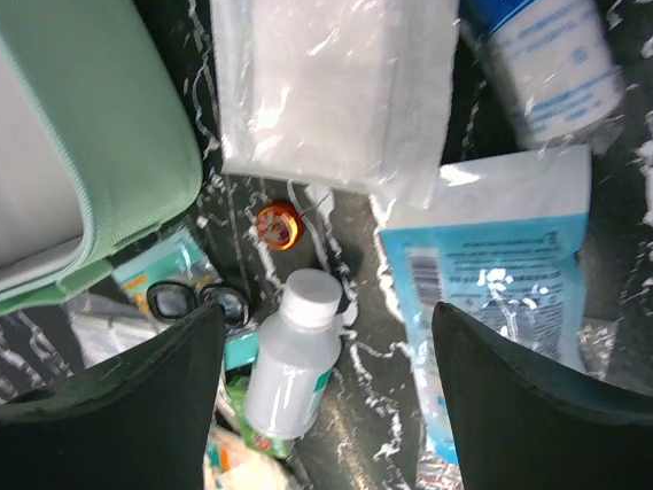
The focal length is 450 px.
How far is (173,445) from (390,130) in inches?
5.80

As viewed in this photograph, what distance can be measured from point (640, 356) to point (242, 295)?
21.2cm

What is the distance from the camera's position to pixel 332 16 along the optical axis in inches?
7.26

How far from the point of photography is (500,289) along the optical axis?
7.63 inches

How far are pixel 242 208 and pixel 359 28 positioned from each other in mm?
115

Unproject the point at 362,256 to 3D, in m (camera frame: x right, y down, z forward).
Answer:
(0.019, 0.006, 0.239)

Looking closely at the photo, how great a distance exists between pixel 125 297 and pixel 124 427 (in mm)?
252

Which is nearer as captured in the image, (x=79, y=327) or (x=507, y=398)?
(x=507, y=398)

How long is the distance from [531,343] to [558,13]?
0.431 ft

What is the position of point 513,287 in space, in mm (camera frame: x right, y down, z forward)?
(81, 18, 191)

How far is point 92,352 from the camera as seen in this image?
0.356 metres

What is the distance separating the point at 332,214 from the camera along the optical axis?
0.770 feet

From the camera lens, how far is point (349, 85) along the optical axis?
193mm

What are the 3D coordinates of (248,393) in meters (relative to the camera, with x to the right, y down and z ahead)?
(-0.045, 0.086, 0.258)

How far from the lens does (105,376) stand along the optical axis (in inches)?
3.39

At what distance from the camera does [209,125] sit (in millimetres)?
239

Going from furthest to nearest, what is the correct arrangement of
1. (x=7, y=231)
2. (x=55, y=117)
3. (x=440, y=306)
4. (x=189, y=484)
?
1. (x=7, y=231)
2. (x=55, y=117)
3. (x=440, y=306)
4. (x=189, y=484)

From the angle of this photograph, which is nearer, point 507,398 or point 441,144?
point 507,398

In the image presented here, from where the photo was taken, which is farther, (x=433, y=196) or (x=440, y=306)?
(x=433, y=196)

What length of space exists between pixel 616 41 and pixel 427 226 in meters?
0.100

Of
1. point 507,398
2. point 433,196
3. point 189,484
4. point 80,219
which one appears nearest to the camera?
point 507,398

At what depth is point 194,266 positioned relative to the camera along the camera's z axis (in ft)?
0.896

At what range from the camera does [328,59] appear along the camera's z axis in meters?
0.191
